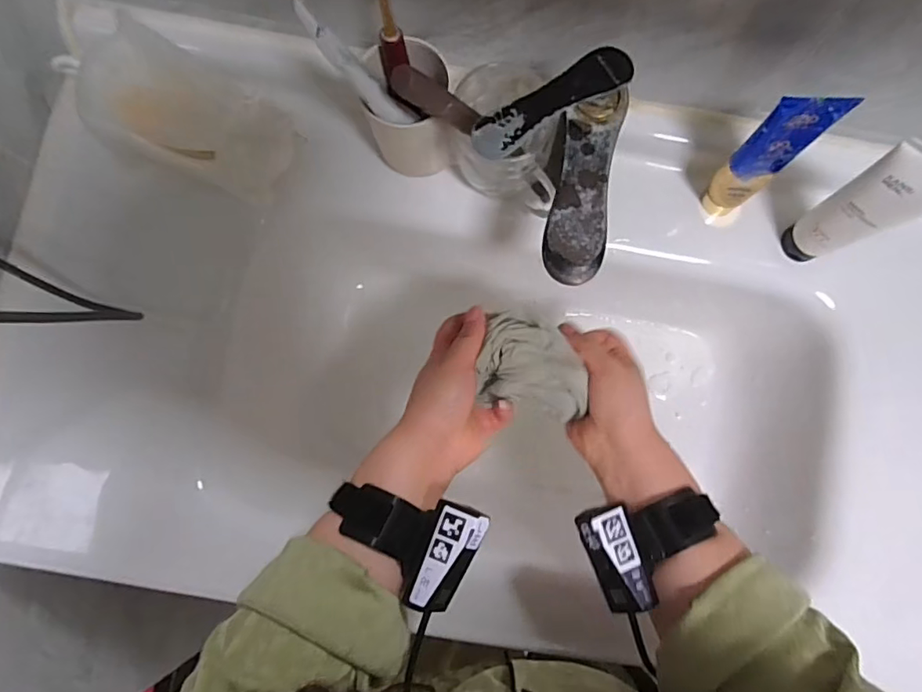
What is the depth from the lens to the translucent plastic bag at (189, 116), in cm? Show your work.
Edges: (81, 55), (283, 177)
Physical span parallel to the image plane ≈ 18.9 cm
Apparent span = √((283 − 81)² + (177 − 55)²) = 236 px
Focal length ≈ 540 px
Depth = focal length × physical span ÷ apparent span = 540 × 18.9 ÷ 236 = 43.2 cm
